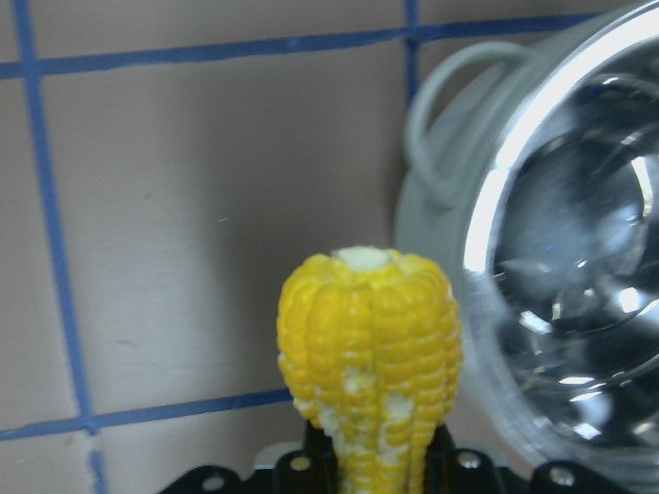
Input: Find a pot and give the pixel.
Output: (x=558, y=259)
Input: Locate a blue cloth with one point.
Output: I can't see the blue cloth here.
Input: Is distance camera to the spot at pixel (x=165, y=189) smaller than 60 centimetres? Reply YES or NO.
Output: YES
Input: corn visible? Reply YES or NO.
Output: YES
